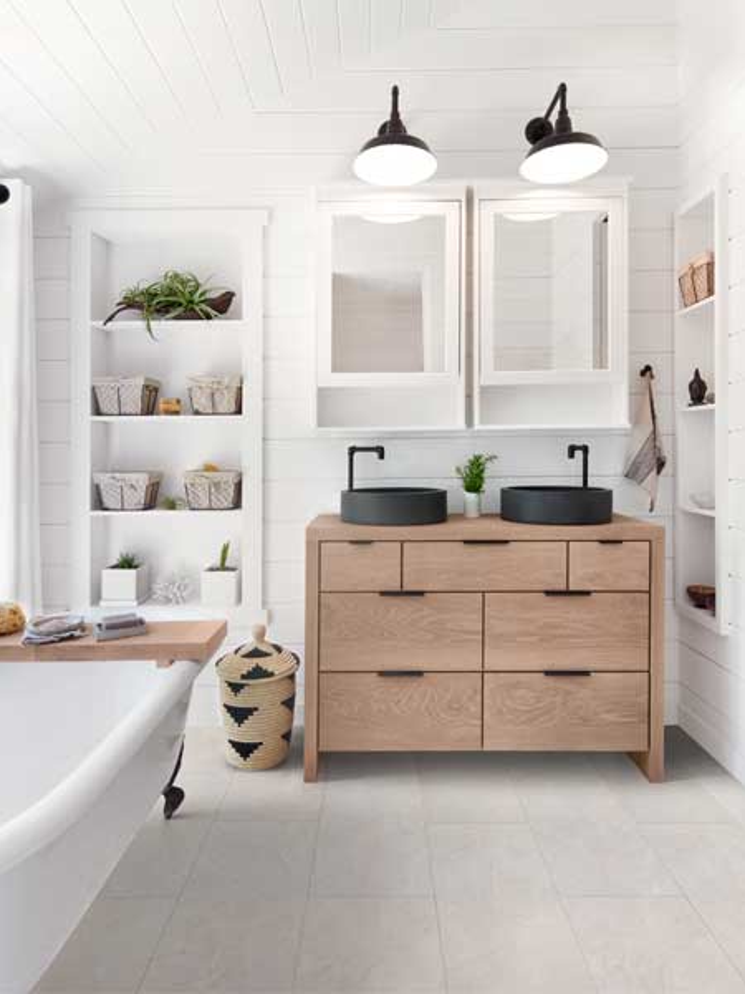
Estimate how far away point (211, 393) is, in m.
3.150
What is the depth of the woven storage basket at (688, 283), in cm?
296.8
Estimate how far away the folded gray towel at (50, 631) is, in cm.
214.8
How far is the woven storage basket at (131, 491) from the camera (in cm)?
315.0
